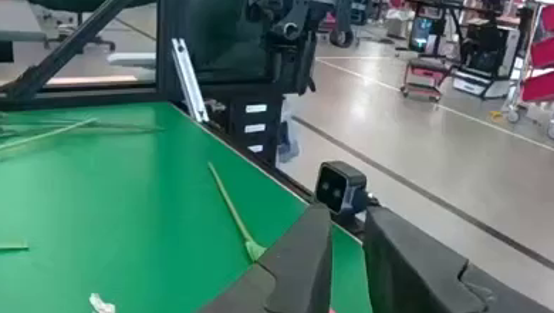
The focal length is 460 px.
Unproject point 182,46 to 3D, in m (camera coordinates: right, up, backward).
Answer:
(-0.155, 0.183, -0.770)

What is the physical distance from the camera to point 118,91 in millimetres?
762

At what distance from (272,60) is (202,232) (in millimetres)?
560

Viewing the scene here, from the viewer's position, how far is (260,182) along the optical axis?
546mm

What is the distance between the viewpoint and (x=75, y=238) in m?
0.406

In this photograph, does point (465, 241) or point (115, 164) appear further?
point (465, 241)

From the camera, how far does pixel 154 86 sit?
2.722 ft

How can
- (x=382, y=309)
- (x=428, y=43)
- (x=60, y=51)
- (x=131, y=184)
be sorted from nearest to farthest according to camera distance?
(x=382, y=309) < (x=131, y=184) < (x=60, y=51) < (x=428, y=43)

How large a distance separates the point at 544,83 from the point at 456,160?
1.394 meters

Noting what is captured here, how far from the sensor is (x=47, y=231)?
0.411 meters

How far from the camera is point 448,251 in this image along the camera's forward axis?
79 millimetres

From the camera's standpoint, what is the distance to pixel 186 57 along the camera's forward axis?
0.768 metres

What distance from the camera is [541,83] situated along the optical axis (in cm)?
374.4

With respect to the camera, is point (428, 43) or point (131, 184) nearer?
point (131, 184)

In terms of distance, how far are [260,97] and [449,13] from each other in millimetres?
4420

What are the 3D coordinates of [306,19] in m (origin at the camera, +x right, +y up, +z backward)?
(0.058, 0.267, -0.887)

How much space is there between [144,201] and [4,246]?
5.08 inches

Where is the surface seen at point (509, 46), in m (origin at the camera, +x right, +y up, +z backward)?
(2.340, 1.109, -4.440)

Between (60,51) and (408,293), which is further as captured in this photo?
(60,51)

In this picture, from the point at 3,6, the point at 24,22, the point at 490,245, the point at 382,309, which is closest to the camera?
the point at 382,309

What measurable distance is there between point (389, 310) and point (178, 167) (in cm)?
49.4

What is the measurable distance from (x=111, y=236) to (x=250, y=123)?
52.3cm

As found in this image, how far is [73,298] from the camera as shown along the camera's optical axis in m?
0.340
